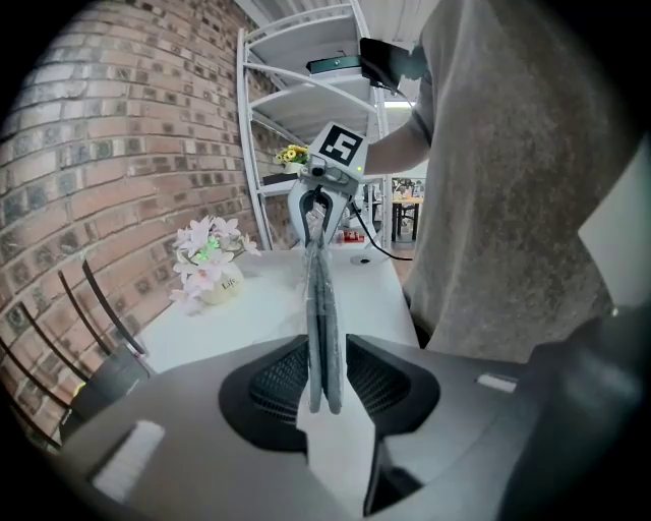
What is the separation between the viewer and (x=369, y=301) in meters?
0.296

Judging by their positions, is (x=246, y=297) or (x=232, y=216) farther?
(x=232, y=216)

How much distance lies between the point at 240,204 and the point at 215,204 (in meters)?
0.143

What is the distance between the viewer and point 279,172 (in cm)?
92.1

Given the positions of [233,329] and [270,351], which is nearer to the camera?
[270,351]

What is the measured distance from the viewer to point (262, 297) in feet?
1.128

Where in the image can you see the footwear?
(323,304)

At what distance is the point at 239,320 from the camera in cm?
28.0

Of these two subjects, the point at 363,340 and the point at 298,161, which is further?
the point at 298,161

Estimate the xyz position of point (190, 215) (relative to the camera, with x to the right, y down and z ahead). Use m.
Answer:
(-0.432, -0.138, 0.396)

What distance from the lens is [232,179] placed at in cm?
56.0

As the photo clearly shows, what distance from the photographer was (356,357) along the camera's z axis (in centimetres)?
8.9

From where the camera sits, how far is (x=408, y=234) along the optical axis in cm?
300.9

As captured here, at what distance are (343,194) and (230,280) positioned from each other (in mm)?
331

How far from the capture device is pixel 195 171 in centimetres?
39.0

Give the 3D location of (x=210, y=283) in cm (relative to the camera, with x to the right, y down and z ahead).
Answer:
(-22.8, 5.2, 26.5)

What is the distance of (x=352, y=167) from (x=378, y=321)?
0.256 meters

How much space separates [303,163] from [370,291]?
27.89 inches
